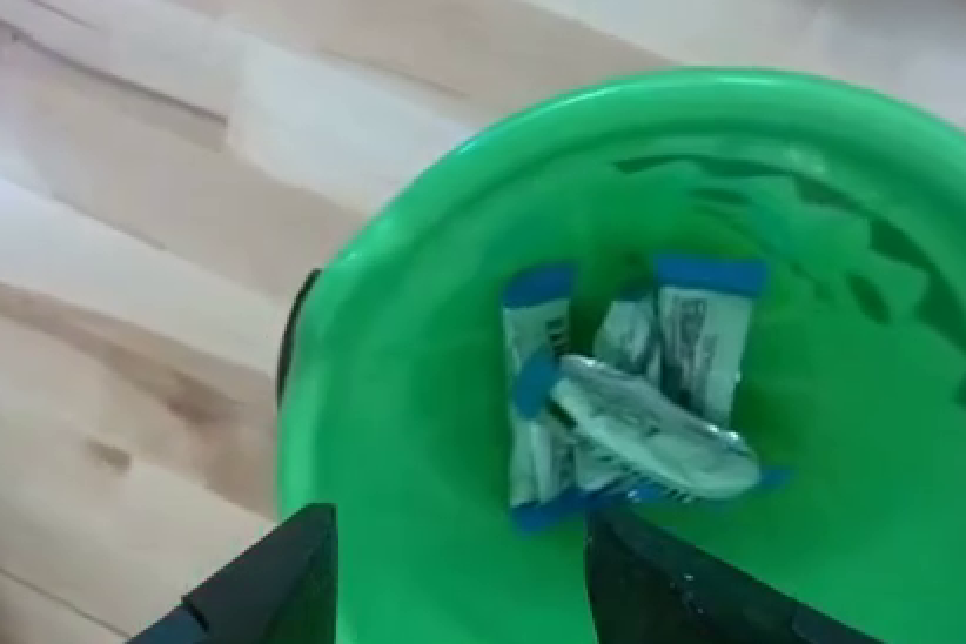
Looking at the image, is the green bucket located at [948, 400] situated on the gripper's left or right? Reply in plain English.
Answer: From what I can see, right.
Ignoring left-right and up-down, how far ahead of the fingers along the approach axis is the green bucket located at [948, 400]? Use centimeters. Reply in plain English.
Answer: 7.1 centimetres forward.
